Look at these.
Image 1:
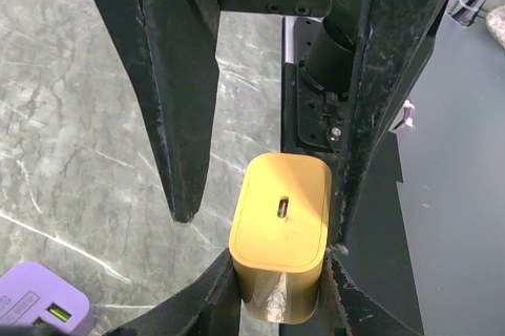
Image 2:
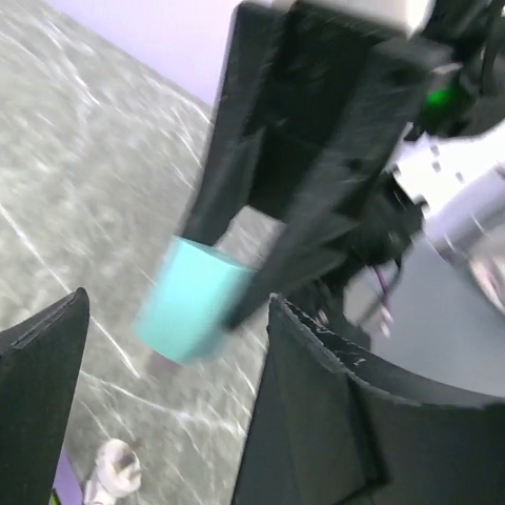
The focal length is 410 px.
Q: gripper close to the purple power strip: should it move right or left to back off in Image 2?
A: right
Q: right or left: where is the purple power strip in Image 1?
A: left
